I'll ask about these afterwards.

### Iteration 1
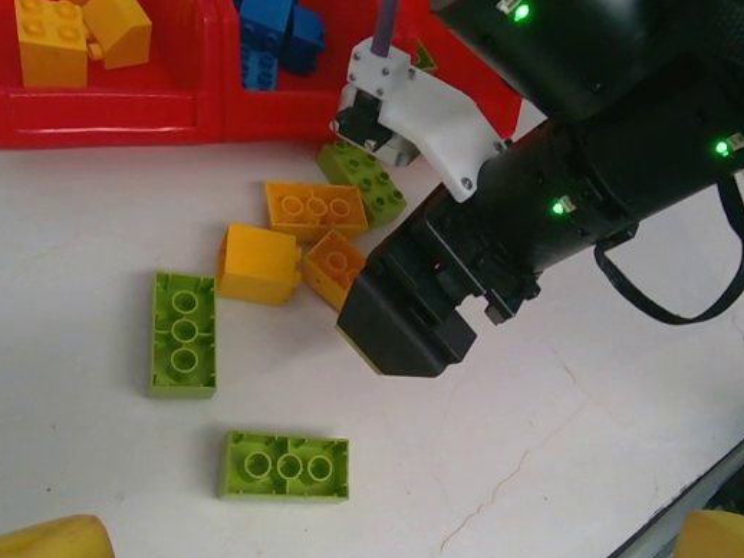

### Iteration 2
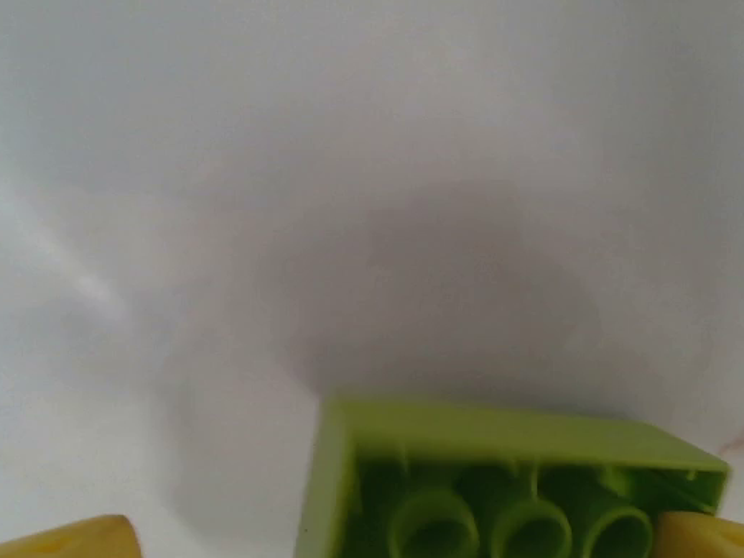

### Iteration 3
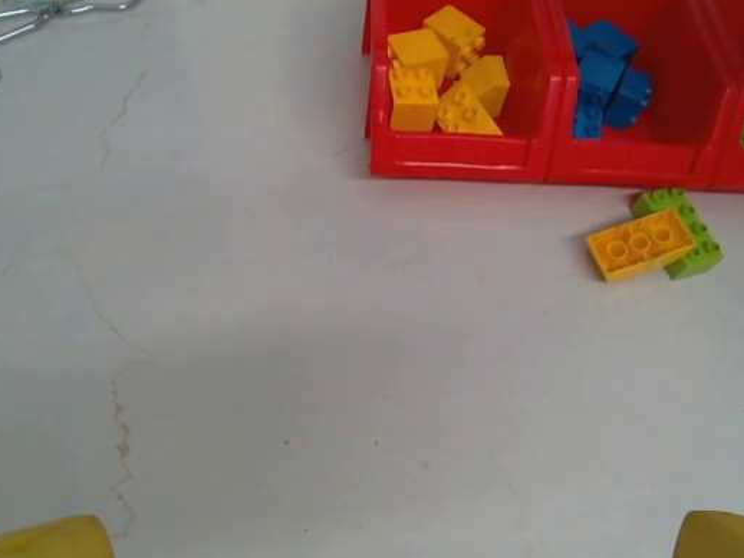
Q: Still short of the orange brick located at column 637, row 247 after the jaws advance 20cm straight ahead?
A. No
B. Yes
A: B. Yes
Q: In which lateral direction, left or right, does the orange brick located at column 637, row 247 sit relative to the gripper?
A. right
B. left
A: A. right
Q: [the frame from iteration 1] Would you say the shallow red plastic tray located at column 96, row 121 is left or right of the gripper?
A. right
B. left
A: B. left
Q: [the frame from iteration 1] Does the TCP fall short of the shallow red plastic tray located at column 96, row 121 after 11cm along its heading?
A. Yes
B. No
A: A. Yes
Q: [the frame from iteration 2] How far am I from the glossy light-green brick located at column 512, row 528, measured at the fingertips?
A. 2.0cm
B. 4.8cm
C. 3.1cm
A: A. 2.0cm
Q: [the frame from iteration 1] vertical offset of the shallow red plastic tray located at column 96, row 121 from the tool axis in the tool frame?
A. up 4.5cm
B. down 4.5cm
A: A. up 4.5cm
